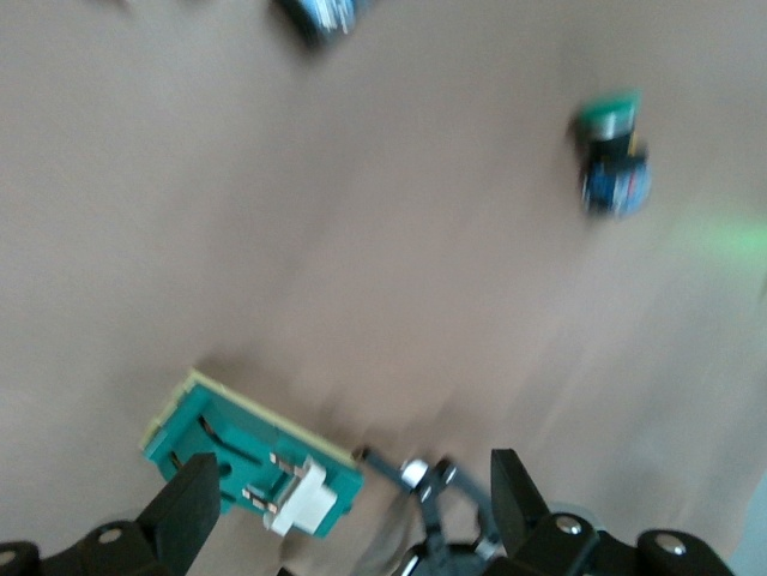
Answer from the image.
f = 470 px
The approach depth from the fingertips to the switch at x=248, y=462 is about 2.3 inches.
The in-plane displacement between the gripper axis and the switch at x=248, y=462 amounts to 2.2 inches left and 1.2 inches down.
